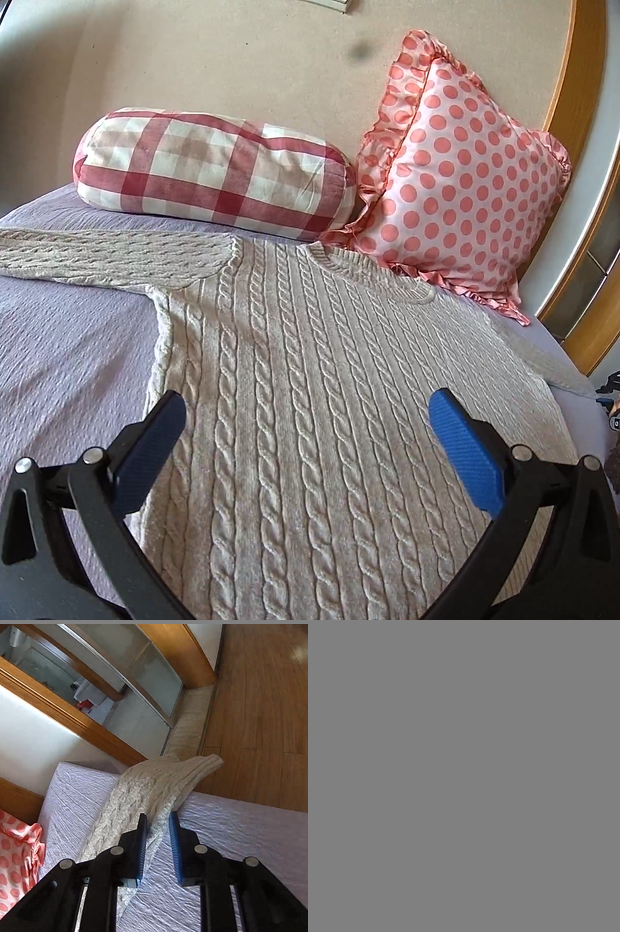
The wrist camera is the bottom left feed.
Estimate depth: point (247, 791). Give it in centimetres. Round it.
It's roughly 71cm from the lens.

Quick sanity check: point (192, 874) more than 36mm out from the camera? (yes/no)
Yes

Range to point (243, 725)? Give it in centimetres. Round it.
85cm, roughly.

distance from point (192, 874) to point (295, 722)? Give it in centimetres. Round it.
Estimated: 102cm.

